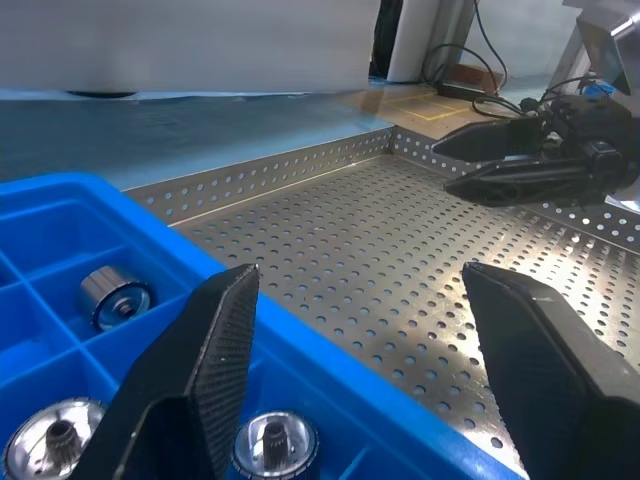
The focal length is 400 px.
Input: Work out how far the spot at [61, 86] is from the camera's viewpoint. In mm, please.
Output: 506 millimeters.
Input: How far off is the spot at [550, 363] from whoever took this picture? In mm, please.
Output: 67 millimeters.
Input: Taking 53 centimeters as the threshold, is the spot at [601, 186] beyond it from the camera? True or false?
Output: False.
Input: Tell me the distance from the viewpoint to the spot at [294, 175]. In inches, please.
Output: 16.6 inches.
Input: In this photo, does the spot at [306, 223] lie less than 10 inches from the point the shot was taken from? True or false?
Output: False.
